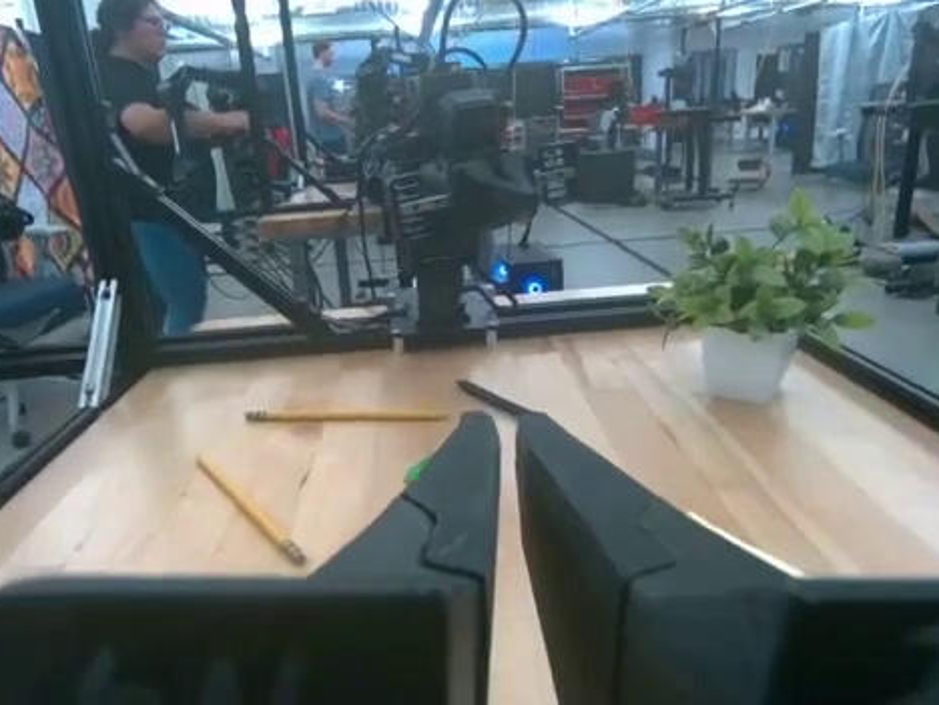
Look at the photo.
Operator: Am I to the right of the pencil @ (261, 521), meaning I should slide left?
Robot: yes
Operator: Compute the distance along the gripper's forward axis from the finger tips to the pencil @ (261, 521). Report lengths in cm. Round it. Leave out the unit.
Robot: 27
